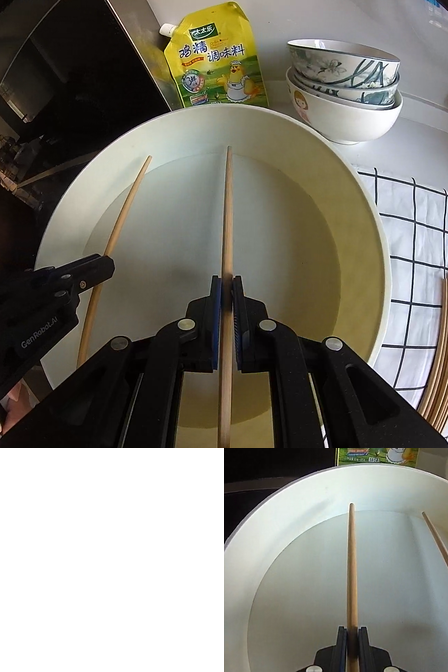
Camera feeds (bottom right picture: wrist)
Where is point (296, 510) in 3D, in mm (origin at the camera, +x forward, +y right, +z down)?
(171, -35, -45)

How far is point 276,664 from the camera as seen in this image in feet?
0.450

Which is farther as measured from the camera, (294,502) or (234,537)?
(294,502)

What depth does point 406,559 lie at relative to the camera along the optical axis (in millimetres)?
185

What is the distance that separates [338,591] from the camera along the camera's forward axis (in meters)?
0.168

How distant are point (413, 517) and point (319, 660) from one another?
184mm

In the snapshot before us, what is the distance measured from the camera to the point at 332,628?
15.2 centimetres

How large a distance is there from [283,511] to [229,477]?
0.174 m

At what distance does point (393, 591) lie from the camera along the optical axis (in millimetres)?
169

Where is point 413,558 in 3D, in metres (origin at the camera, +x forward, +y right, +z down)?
(0.186, 0.076, -0.003)

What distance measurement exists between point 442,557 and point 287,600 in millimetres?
160

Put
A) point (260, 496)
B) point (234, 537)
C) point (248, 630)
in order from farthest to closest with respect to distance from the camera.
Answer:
1. point (260, 496)
2. point (248, 630)
3. point (234, 537)

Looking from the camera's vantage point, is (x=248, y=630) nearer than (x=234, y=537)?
No

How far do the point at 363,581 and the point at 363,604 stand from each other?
0.021 meters

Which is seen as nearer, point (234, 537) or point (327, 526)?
point (234, 537)

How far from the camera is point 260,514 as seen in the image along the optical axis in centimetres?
14.2

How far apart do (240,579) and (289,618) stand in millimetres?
51

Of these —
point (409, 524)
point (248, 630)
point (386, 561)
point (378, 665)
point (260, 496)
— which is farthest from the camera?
point (260, 496)

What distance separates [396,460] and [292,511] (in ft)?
0.644

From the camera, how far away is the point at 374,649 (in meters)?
0.092

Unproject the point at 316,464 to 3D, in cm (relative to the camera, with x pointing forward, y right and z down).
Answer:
(24.2, -2.8, -12.7)

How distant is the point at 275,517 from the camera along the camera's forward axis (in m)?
0.156

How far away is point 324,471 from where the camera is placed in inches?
6.27
